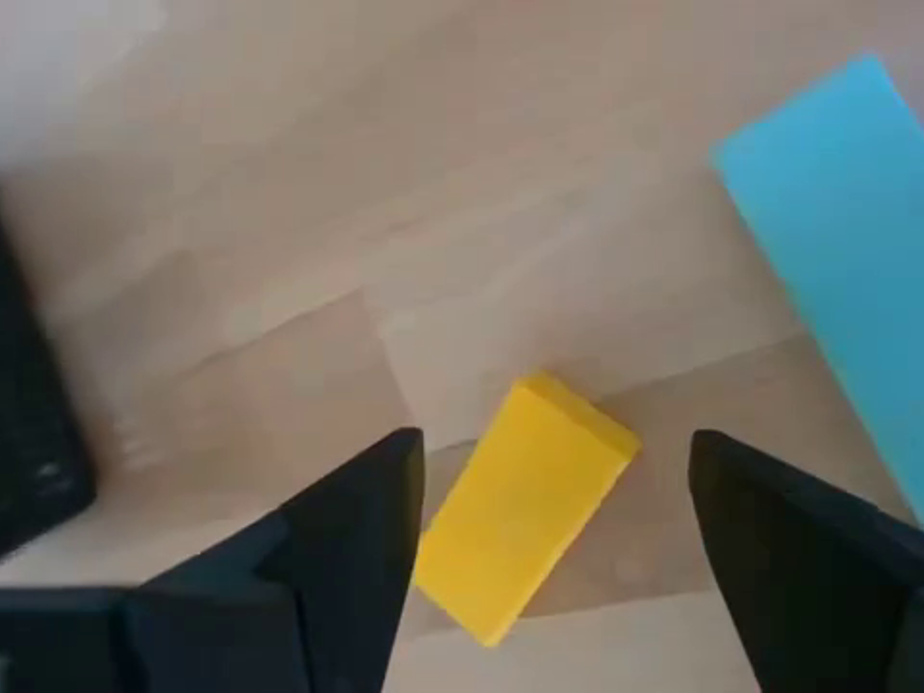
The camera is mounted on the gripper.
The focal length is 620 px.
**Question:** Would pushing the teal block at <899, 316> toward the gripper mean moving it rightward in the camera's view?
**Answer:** no

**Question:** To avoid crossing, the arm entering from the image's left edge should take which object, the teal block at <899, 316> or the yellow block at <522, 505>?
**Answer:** the yellow block

